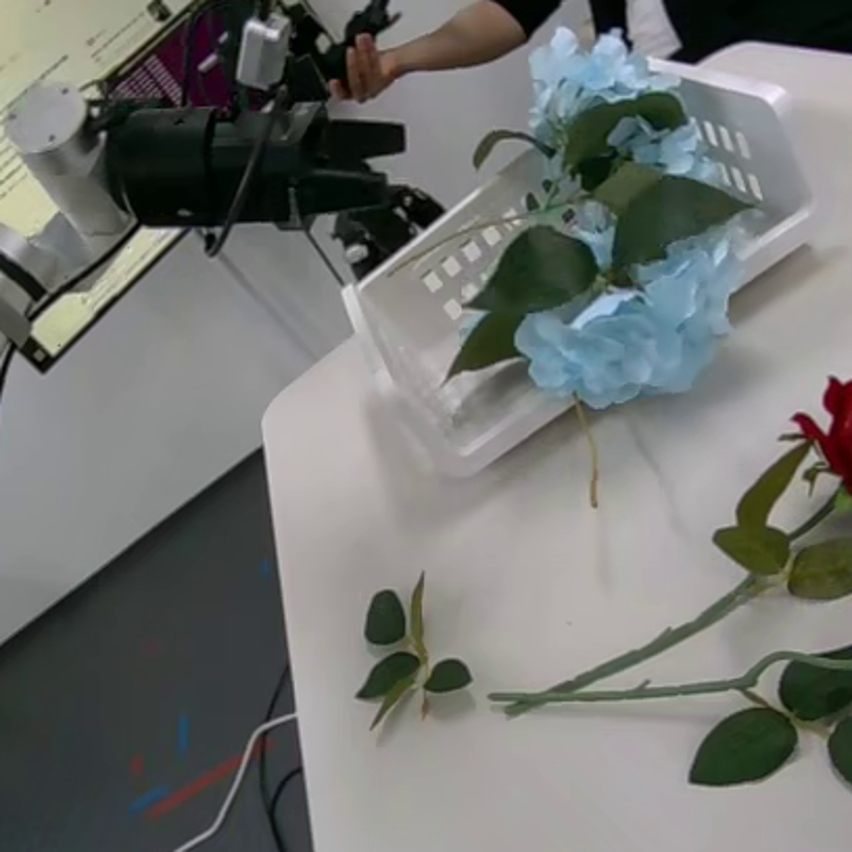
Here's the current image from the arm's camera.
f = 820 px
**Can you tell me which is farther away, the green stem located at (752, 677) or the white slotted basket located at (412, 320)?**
the white slotted basket

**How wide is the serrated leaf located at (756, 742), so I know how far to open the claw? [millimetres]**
approximately 33 mm

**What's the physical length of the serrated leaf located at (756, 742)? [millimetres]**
approximately 57 mm

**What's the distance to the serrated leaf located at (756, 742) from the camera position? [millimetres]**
approximately 417 mm

